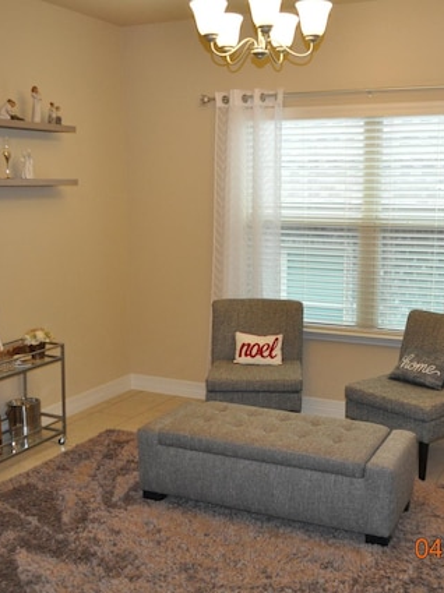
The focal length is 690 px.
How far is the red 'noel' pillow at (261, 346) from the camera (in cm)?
458.6
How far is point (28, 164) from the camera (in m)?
4.223
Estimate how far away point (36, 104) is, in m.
4.254
